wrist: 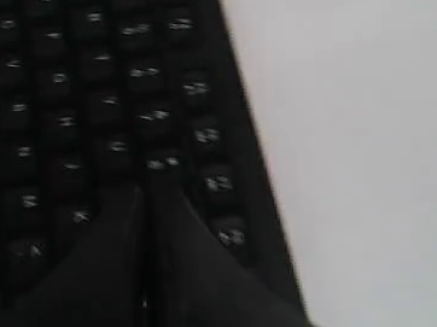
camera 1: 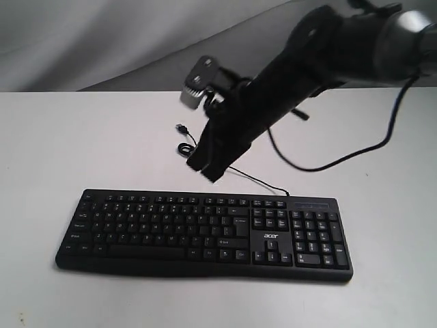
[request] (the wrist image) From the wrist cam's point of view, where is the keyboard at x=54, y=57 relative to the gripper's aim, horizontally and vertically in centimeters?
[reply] 3.6 left and 0.0 up
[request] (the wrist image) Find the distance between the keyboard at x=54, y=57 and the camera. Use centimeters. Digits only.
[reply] 25.1
